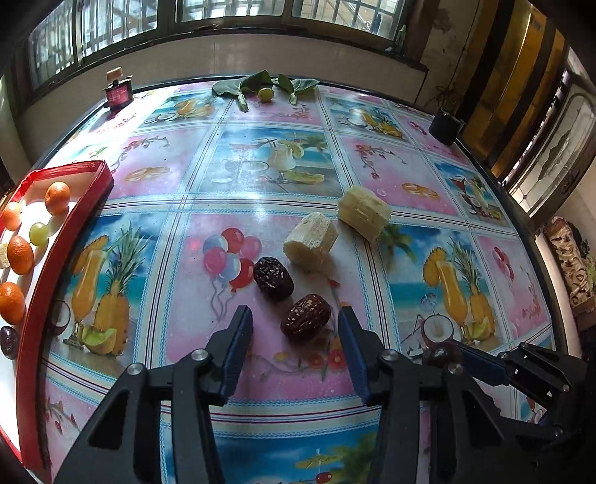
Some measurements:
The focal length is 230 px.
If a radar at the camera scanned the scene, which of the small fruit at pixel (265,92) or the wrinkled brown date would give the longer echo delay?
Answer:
The small fruit.
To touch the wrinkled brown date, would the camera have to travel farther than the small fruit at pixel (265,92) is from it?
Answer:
No.
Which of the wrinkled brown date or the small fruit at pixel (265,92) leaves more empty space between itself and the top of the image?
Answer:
The wrinkled brown date.
